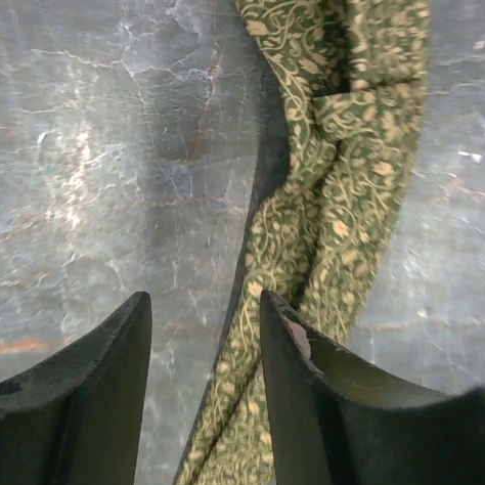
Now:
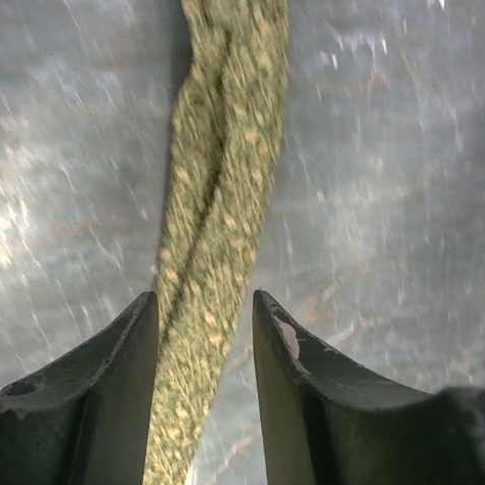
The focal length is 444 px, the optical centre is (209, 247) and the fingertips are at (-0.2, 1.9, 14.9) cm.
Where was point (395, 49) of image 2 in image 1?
out of view
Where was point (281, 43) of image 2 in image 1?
[410, 143]
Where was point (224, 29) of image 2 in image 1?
[337, 139]
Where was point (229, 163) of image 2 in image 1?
[316, 291]
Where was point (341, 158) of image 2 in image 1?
[459, 272]
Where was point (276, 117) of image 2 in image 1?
[385, 229]
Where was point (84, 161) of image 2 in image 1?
[139, 260]
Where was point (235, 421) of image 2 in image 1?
out of view
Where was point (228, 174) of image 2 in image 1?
[313, 301]
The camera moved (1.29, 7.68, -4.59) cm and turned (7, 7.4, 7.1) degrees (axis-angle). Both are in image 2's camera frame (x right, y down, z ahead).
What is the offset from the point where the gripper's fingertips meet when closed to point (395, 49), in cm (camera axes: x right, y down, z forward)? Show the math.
Match in image 1: out of view, so can't triangulate
Depth by eye ≈ 24.9 cm
Right of the camera = (x - centre x) · depth / focal length = (395 - 209) · 24.9 / 444 = 10.4 cm
Down from the camera = (y - centre y) · depth / focal length = (49 - 247) · 24.9 / 444 = -11.1 cm
Offset = (right, down, depth) - fingertips = (10.4, -11.1, 24.9) - (-0.2, 1.9, 14.9) = (10.6, -13.0, 10.0) cm
Would closing now pinch that exact spot? no
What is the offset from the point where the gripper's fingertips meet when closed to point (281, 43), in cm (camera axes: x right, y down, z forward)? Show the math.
Match in image 1: (410, 143)
Lens distortion: small
Corrected for the turn = (410, 143) rotated by (-7, -7.4, -7.1) degrees = (331, 183)
Disparity in y = 183 - 43 = 140 px
Pixels from centre = 183 - 247 = -64 px
Depth = (focal length · move down - pixels from centre · move ahead) / disparity = (444 · 7.68 - (-64) · (-4.59)) / 140 = (3409.92 - 293.76) / 140 = 3116.16 / 140 = 22.3 cm
Right of the camera = (x - centre x) · depth / focal length = (281 - 209) · 22.3 / 444 = 3.6 cm
Down from the camera = (y - centre y) · depth / focal length = (43 - 247) · 22.3 / 444 = -10.2 cm
Offset = (right, down, depth) - fingertips = (3.6, -10.2, 22.3) - (-0.2, 1.9, 14.9) = (3.8, -12.1, 7.4) cm
Would closing now pinch that exact spot? no
